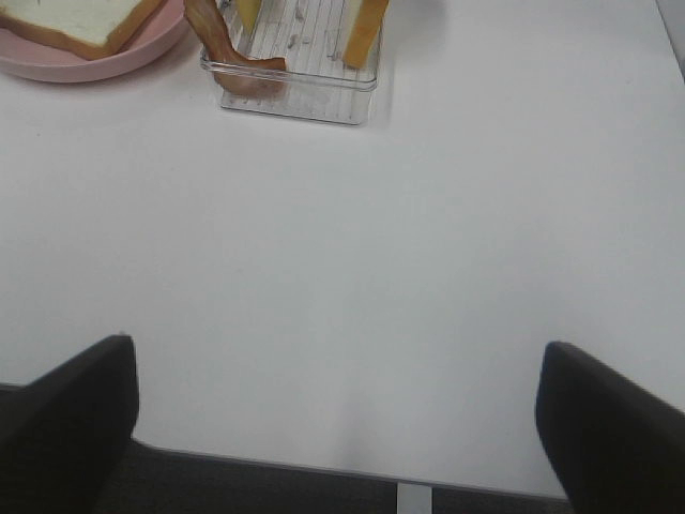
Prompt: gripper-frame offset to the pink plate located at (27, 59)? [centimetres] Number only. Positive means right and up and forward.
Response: [-24.6, 5.1, 36.1]

